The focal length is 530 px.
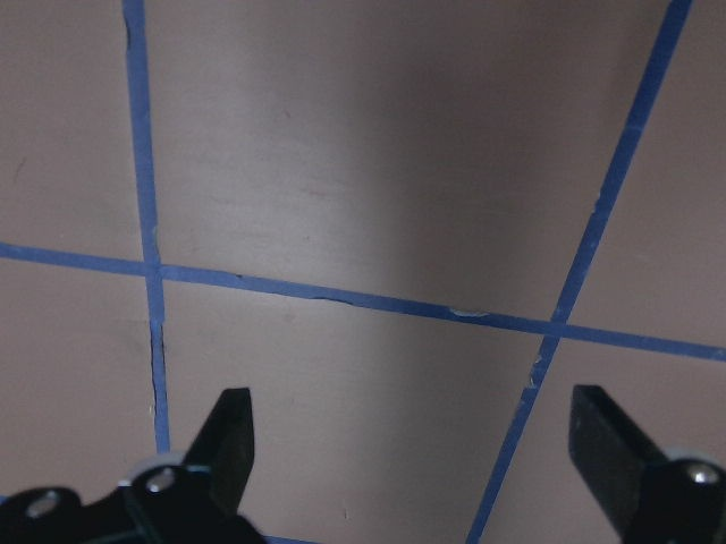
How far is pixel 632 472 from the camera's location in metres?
0.109

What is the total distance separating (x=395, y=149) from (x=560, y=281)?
0.120 meters

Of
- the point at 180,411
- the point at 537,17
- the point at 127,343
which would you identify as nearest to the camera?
the point at 537,17

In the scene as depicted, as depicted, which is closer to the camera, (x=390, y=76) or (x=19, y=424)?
(x=390, y=76)

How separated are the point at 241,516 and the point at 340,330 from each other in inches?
9.33

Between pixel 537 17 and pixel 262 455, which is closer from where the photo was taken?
pixel 537 17

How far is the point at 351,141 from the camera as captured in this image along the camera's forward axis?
265mm

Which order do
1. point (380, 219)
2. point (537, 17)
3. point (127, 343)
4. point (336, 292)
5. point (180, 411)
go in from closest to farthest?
1. point (537, 17)
2. point (380, 219)
3. point (336, 292)
4. point (127, 343)
5. point (180, 411)

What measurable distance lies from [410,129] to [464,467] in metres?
0.239

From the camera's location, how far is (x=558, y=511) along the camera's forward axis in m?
0.387

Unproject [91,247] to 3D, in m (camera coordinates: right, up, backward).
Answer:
(-0.160, 0.013, -0.301)

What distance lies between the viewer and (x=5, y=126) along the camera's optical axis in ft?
0.886

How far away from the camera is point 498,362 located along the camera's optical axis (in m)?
0.325

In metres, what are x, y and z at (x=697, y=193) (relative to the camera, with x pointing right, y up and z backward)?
(0.165, 0.039, -0.268)

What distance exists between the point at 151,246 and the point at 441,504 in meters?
0.272

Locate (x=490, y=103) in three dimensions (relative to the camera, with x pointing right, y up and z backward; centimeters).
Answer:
(5.7, 8.0, -25.3)

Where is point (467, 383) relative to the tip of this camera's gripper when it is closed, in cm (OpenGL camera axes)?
(4.9, -3.3, -17.6)

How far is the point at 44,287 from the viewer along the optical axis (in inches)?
12.44

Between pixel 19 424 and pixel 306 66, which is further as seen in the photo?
pixel 19 424

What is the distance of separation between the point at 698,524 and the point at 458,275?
0.220 metres

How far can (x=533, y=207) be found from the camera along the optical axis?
0.908ft

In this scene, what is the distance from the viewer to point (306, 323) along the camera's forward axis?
31.8 cm

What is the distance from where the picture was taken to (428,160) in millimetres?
268

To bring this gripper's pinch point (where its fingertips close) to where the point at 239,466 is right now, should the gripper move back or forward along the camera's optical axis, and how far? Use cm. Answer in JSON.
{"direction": "back", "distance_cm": 3.0}

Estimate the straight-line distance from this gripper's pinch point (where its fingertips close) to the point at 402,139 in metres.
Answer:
0.147

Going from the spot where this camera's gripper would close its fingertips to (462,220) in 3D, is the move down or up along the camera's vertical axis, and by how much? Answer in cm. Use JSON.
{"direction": "up", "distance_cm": 6.5}

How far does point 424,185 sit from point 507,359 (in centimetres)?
12.4
